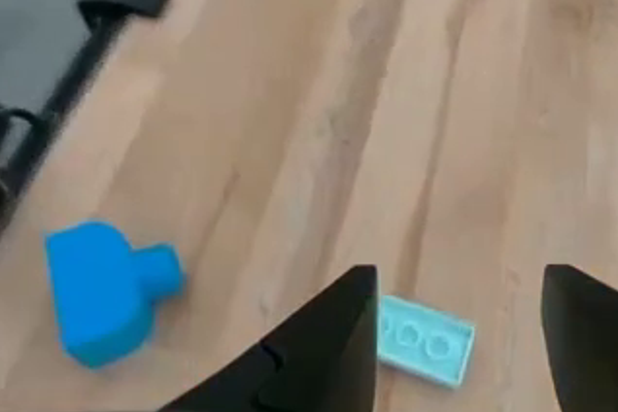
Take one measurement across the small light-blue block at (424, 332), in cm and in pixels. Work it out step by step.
Real size ≈ 3.3 cm
Endpoints: (411, 371), (432, 310)
Size in pixels = √((432 − 411)² + (371 − 310)²) = 65 px
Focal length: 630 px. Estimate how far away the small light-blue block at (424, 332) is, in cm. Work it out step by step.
Distance = focal length × real size ÷ size in pixels = 630 × 3.3 ÷ 65 = 32.0 cm
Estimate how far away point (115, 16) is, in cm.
44.1
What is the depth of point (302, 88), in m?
0.419
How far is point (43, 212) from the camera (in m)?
0.356
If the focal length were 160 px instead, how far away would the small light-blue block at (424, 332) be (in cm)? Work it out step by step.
Distance = focal length × real size ÷ size in pixels = 160 × 3.3 ÷ 65 = 8.1 cm
